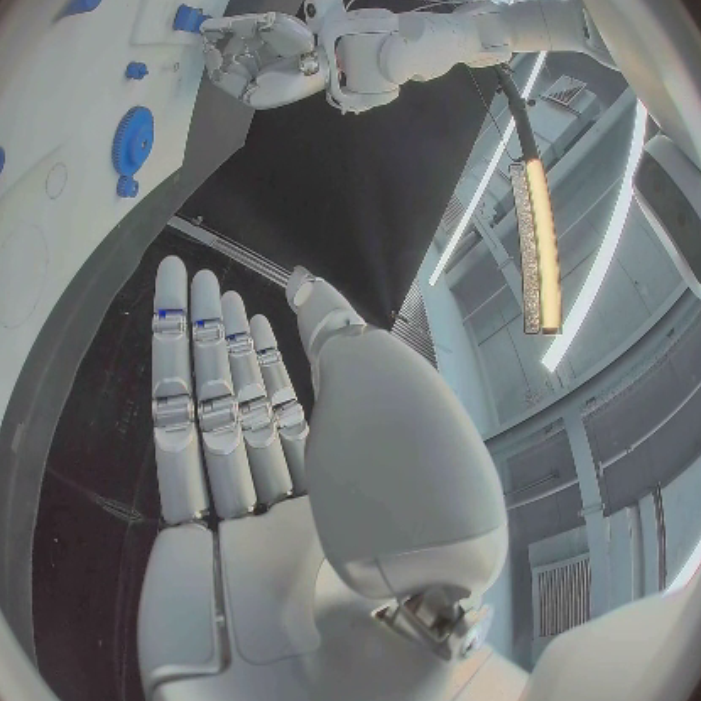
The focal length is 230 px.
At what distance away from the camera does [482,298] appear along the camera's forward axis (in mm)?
2535

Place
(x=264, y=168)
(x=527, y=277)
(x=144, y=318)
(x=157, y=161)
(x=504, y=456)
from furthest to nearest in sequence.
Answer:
(x=504, y=456) → (x=264, y=168) → (x=144, y=318) → (x=527, y=277) → (x=157, y=161)

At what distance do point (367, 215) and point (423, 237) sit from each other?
1.332 feet

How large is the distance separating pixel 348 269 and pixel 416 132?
727 mm

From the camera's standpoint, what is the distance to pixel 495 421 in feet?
7.287

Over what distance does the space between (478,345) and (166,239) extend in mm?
2914

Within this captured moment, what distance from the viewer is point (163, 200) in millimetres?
266

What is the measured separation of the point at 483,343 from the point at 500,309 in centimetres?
38.7

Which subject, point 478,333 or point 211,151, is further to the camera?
point 478,333

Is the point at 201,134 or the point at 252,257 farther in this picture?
the point at 252,257

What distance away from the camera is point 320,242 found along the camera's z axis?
113.2 centimetres

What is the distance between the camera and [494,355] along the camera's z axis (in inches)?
92.67

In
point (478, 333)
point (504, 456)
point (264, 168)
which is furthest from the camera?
point (478, 333)

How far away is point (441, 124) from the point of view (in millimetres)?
990

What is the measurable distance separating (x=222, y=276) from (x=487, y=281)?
2.857 metres

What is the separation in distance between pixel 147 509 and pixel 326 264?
3.886 ft

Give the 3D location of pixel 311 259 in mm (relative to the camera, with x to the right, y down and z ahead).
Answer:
(-202, -388, 1157)

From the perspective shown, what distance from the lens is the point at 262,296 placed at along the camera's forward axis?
36.60 inches

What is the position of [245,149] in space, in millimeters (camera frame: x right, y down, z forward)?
(-450, -717, 792)

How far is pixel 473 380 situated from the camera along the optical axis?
2.271m

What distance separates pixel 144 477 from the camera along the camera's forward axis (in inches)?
19.49

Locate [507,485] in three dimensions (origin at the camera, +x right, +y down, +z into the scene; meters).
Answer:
(1.701, 1.140, 1.953)
